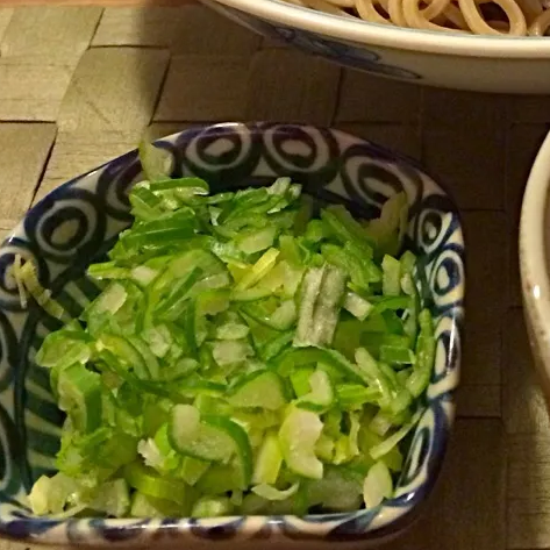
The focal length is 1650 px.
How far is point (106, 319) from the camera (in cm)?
27.3
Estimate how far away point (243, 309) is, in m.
0.27
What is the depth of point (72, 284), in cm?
28.3
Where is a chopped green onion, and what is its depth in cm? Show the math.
Position in the image: (236, 355)
Edges: (30, 491), (418, 288)
Apparent span = √((418 − 30)² + (491 − 288)²) = 438 px
Actual span ≈ 7.1 cm
Depth = focal length × actual span / apparent span = 1650 × 7.1 / 438 = 26.7 cm
